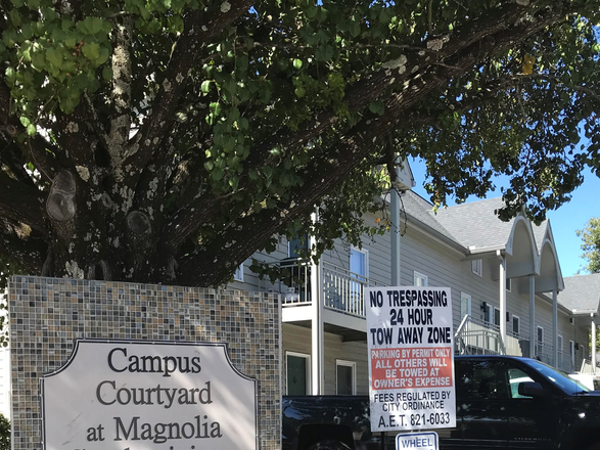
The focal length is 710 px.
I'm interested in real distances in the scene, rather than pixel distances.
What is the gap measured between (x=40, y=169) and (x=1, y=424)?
7.29 m

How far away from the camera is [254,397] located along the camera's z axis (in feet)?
16.3

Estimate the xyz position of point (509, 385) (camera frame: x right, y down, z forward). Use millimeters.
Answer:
(2563, 1957, 8587)

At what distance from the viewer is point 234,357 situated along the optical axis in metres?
4.96

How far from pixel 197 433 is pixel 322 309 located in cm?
885

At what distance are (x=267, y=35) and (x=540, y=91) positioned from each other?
4.53 metres

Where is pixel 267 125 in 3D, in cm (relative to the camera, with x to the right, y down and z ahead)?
(-30, -92, 649)

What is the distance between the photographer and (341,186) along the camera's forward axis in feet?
28.1

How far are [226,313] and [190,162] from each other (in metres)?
1.70

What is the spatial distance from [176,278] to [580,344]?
4401cm

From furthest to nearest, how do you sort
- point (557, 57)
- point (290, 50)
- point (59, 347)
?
1. point (557, 57)
2. point (290, 50)
3. point (59, 347)

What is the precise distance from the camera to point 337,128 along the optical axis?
7604mm

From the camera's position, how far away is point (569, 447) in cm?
793

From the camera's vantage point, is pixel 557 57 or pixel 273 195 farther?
pixel 557 57

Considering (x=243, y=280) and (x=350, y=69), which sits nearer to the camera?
(x=350, y=69)

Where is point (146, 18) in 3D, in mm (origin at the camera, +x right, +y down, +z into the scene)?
(-844, -1133, 3894)

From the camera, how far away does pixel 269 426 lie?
5.00 m

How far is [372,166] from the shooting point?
881 cm

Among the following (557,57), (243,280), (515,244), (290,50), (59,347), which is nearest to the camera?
(59,347)

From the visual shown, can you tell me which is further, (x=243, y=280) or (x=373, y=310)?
(x=243, y=280)

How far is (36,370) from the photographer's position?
4302 mm

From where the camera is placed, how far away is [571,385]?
27.6 ft

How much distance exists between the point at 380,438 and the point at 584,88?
15.1 ft
